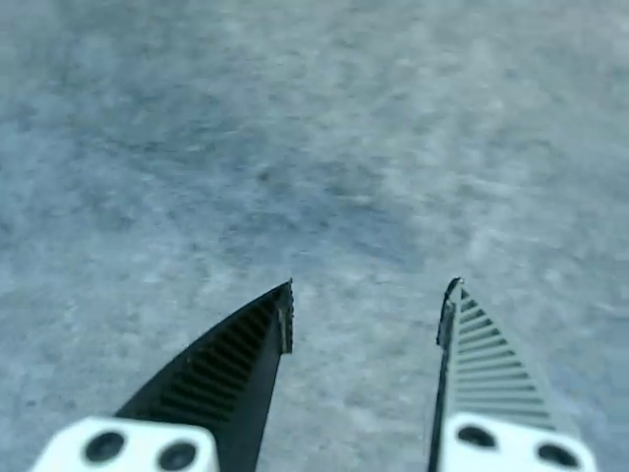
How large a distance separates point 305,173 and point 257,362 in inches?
2.42

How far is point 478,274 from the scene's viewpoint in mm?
137

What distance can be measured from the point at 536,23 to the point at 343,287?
0.098 m

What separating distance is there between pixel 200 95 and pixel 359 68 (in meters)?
0.050

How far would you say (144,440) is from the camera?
0.073 metres

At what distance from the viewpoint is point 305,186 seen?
0.138 m

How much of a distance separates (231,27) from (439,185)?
3.17 inches

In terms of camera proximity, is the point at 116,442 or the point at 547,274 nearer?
the point at 116,442

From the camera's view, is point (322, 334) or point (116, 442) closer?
point (116, 442)

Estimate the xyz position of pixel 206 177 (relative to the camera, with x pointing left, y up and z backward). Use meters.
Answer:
(0.034, 0.019, -0.140)

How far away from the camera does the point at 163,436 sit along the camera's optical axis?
2.90 inches

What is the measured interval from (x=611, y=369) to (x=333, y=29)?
13.5 centimetres

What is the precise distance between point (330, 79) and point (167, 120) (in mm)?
53

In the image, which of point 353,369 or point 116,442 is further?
point 353,369

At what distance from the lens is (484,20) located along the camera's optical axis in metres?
0.133

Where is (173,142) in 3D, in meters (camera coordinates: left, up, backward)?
(0.044, 0.030, -0.140)

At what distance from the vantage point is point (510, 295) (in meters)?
0.137

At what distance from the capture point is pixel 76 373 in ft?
0.479

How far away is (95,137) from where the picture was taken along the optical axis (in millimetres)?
142

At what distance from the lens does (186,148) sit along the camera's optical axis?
5.51 inches

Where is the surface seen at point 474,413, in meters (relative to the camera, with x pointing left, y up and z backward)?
(-0.029, -0.031, -0.080)
